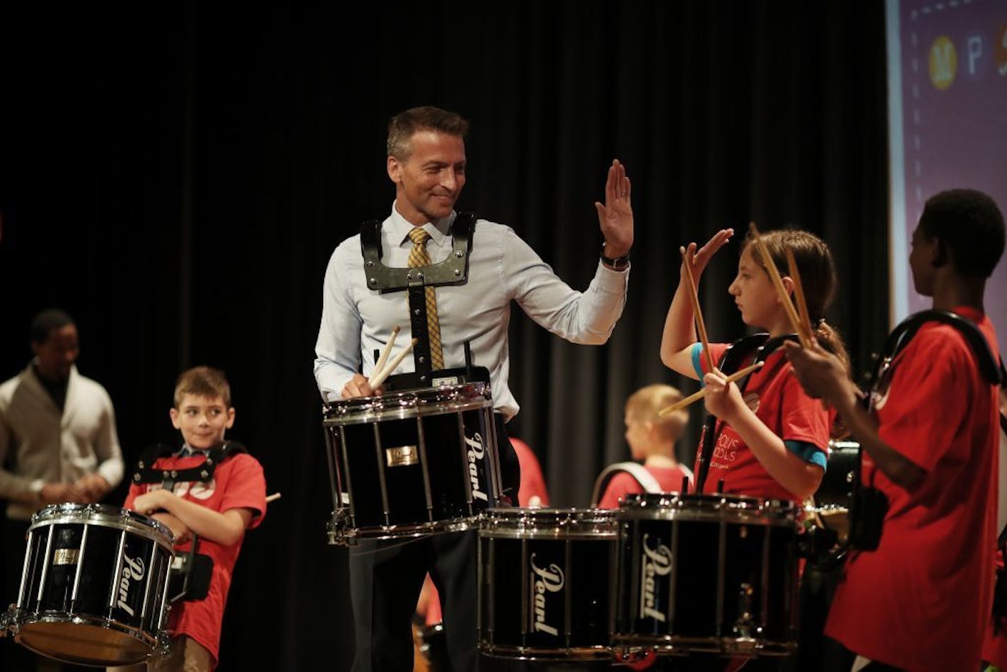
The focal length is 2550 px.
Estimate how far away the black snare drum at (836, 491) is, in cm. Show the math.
Edge pixels: (856, 442), (839, 540)
True size: about 27.4 cm
Apparent size = sqrt((856 - 839)^2 + (540 - 442)^2) = 99 px
Depth = focal length * true size / apparent size = 2550 * 27.4 / 99 = 705.8 cm
